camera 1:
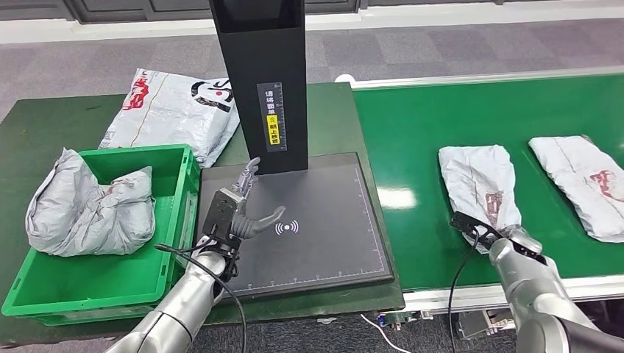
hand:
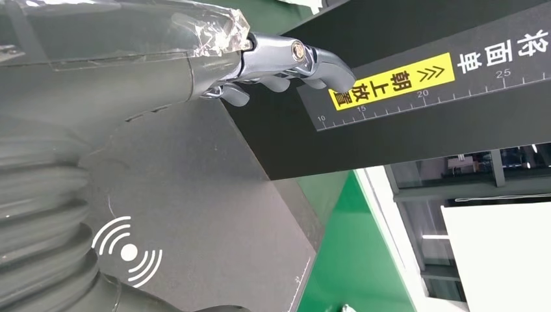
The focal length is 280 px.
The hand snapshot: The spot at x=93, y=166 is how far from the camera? 7.6 in
